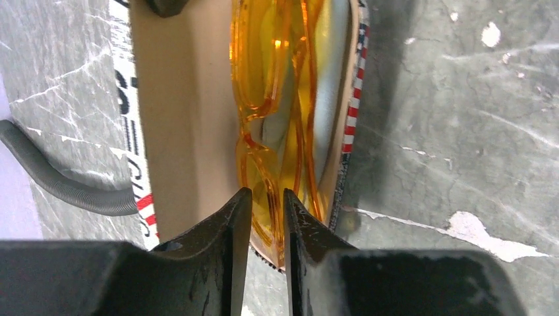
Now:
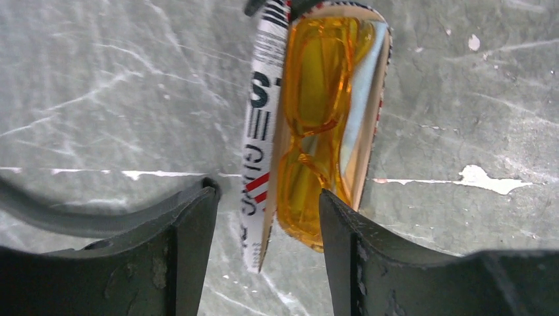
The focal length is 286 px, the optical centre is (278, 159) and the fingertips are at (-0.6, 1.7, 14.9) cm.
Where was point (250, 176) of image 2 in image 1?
[137, 190]
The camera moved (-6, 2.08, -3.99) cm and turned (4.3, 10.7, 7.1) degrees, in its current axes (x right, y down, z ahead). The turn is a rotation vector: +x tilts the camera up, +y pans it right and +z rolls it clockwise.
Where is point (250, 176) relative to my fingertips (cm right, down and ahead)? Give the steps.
Same point in image 1: (137, 190)
Lens distortion: small
Corrected for the turn = (137, 190) rotated by (-4.3, -10.7, -7.1) degrees = (68, 240)
Shift in x = 68 − 250 = -182 px
Pixels from centre = 68 − 278 = -210 px
Depth = (focal length × move right − pixels from centre × move ahead) ÷ shift = (286 × (-6) − (-210) × (-3.99)) ÷ (-182) = (-1716 − 837.9) ÷ (-182) = -2553.9 ÷ (-182) = 14.0 cm
Right of the camera = (x − centre x) × depth ÷ focal length = (250 − 278) × 14.0 ÷ 286 = -1.4 cm
Down from the camera = (y − centre y) × depth ÷ focal length = (176 − 159) × 14.0 ÷ 286 = 0.8 cm
From the fingertips = (right, down, depth) − fingertips = (-1.4, 0.8, 14.0) − (-0.6, 1.7, 14.9) = (-0.8, -0.9, -0.9) cm
Between the fingers? maybe
